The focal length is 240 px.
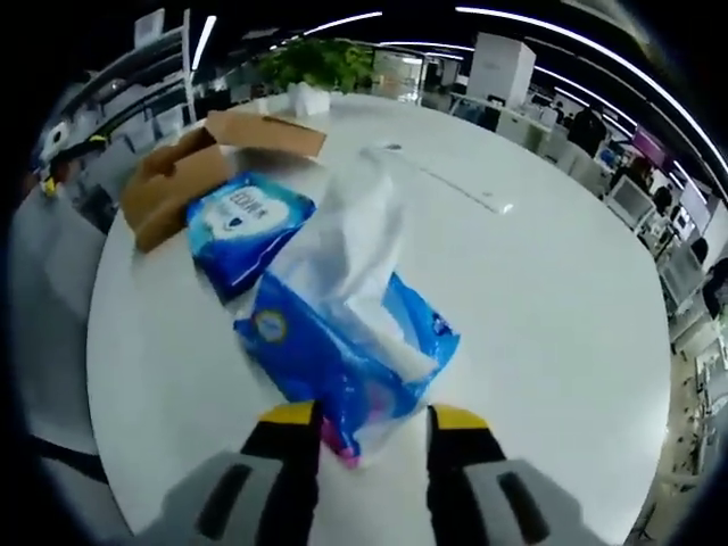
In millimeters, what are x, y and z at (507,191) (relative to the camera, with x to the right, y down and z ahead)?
(232, -177, 348)

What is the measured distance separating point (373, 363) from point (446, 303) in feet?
0.38

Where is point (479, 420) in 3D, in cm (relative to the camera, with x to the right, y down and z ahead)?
(4.5, 5.6, 8.7)

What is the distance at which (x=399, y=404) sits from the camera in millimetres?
104

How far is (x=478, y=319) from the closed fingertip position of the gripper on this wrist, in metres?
0.10

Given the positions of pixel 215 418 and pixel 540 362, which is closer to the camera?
pixel 215 418

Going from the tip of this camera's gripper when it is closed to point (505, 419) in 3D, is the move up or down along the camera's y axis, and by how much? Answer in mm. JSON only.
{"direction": "down", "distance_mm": 36}

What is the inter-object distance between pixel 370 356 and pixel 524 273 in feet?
0.70

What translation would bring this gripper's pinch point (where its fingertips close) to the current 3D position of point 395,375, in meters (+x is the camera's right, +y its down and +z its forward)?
(-0.003, -0.019, -0.028)

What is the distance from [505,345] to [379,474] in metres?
0.14

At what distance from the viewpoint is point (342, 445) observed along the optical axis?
4.16 inches

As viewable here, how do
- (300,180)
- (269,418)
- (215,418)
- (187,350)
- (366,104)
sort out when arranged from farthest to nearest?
(366,104)
(300,180)
(187,350)
(215,418)
(269,418)

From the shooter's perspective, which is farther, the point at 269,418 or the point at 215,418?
the point at 215,418

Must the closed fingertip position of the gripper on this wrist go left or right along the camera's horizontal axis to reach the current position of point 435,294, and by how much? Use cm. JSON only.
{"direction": "right", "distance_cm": 4.0}

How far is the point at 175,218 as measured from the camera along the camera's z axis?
0.718 feet

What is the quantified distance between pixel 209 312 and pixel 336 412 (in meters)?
0.15

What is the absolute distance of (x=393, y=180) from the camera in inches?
12.56

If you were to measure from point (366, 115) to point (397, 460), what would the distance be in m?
0.83

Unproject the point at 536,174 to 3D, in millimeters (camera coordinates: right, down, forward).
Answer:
(409, -300, 454)

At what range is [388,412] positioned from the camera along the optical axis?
0.10 m

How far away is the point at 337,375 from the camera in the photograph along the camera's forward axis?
99 mm

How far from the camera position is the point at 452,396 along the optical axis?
14.8 cm

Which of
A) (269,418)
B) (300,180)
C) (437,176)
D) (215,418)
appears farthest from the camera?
(437,176)

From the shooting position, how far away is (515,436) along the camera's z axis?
0.13 meters

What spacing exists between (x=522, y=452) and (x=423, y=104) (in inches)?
235.40

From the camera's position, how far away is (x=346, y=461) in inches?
4.59

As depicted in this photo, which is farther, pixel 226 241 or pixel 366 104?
pixel 366 104
